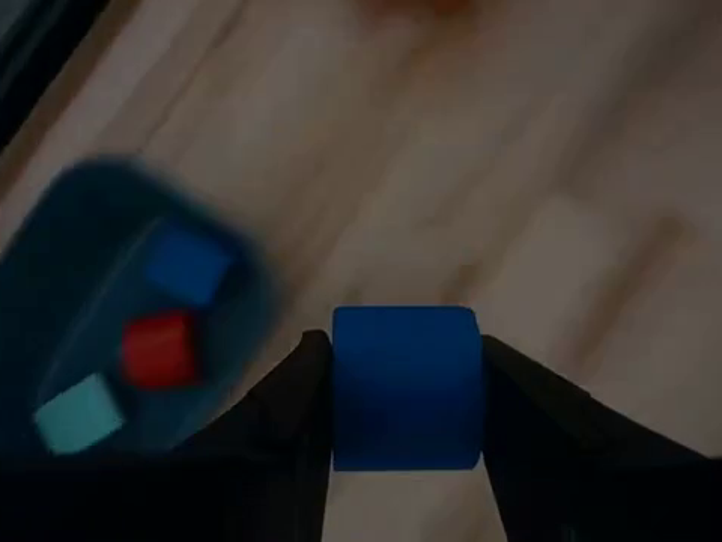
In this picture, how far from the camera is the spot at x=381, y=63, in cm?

25.2 cm

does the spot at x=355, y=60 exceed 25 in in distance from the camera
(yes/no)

no

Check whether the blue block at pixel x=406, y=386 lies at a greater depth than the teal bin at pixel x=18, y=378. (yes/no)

no

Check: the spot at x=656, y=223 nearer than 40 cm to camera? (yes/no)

yes

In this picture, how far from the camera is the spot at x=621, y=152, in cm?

23.9 cm

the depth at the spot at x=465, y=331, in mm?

95 mm

